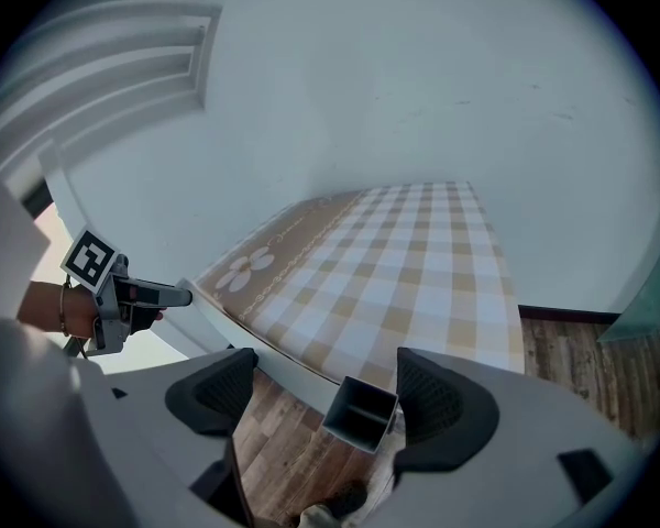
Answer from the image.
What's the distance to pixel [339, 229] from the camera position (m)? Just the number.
0.393
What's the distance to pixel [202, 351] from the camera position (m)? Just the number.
0.840
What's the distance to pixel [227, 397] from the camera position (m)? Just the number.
0.066
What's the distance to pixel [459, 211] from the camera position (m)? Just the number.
0.302
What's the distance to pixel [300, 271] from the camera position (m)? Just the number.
0.299
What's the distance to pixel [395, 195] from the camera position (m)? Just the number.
0.472
